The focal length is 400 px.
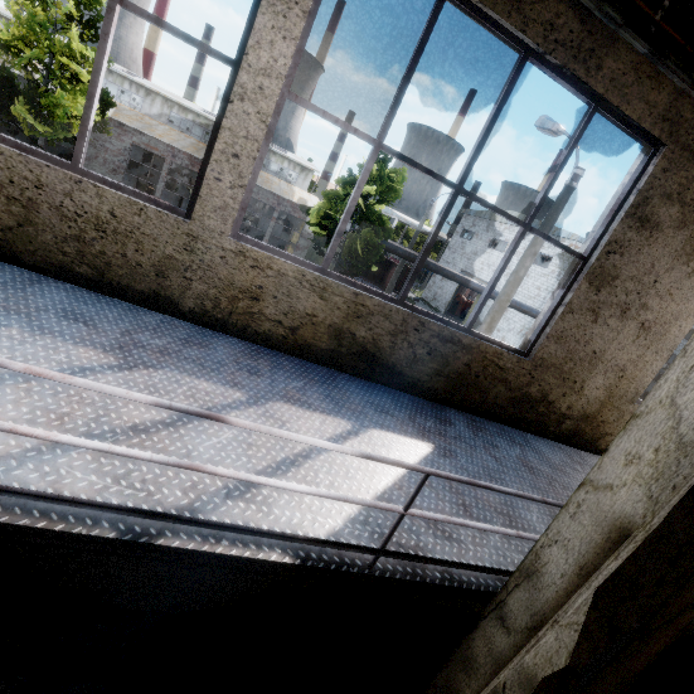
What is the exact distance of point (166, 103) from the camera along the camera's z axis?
1528 inches

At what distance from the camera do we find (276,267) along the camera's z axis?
3.87 metres

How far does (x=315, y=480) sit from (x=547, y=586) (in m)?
1.38

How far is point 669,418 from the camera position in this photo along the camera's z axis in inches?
69.0

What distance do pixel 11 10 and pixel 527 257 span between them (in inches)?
798

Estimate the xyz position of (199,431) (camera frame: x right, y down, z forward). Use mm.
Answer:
(-934, 532, 2566)

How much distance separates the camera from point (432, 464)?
11.5 ft

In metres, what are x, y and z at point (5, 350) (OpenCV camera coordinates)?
(-2.07, 0.02, 2.45)

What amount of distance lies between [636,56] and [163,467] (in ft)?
17.2

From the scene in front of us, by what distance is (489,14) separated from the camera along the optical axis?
341 centimetres

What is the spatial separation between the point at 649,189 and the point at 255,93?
4.17 meters

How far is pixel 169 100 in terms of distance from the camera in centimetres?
3874

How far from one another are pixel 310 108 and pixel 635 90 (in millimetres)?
3170

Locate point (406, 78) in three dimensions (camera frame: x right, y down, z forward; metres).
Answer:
(0.52, -2.36, 3.49)

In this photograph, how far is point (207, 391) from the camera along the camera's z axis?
9.87 feet

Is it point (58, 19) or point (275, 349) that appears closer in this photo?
point (275, 349)

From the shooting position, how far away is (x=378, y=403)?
13.6ft

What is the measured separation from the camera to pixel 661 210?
4447 mm

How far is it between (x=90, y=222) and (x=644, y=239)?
5688 millimetres

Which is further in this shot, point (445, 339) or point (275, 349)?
point (445, 339)

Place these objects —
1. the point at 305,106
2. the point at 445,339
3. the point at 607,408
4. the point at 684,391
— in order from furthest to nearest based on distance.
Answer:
the point at 607,408 → the point at 445,339 → the point at 305,106 → the point at 684,391

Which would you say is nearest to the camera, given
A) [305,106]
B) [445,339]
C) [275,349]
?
[305,106]

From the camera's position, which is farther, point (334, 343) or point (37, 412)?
point (334, 343)
